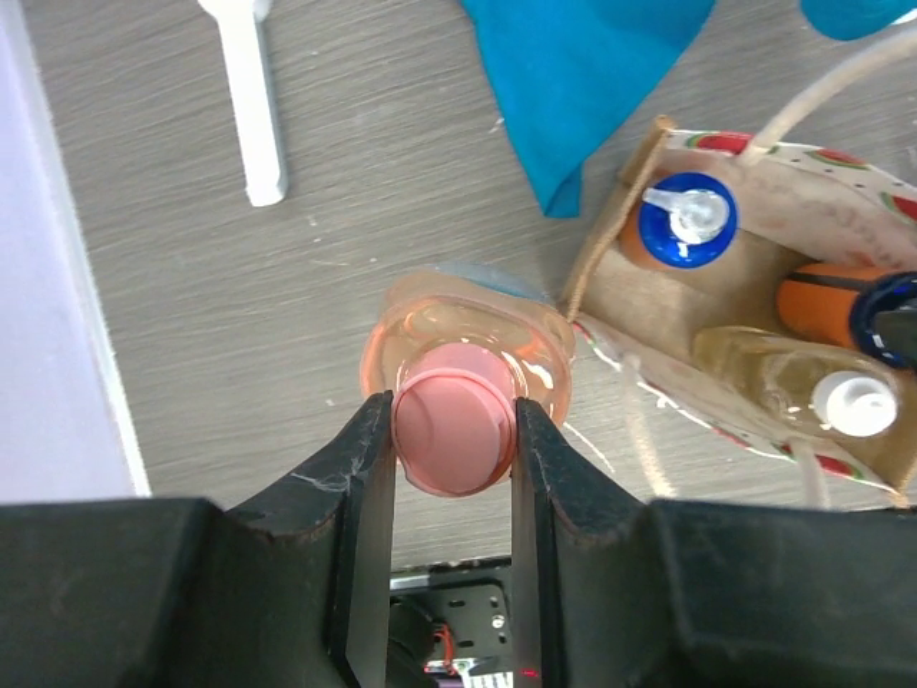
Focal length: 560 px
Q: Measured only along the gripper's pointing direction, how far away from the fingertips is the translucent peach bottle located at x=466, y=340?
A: 1.9 cm forward.
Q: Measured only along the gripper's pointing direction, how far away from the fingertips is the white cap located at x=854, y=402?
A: 7.1 cm forward.
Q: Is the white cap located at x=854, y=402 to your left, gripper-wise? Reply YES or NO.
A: NO
